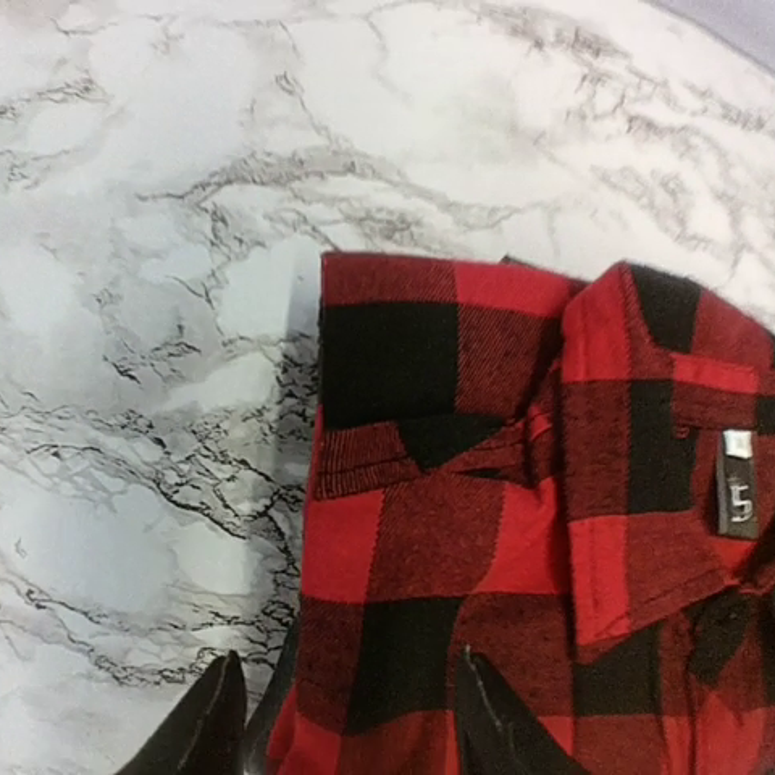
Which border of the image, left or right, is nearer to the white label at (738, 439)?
right
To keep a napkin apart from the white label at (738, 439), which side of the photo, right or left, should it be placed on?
left
